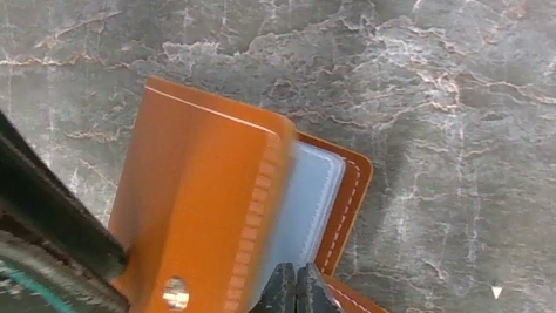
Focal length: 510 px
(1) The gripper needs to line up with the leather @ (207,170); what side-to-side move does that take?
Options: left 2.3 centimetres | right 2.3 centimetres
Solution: left 2.3 centimetres
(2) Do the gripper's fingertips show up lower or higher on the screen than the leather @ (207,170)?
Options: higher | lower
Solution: lower
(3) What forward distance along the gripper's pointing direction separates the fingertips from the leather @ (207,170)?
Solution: 1.0 centimetres
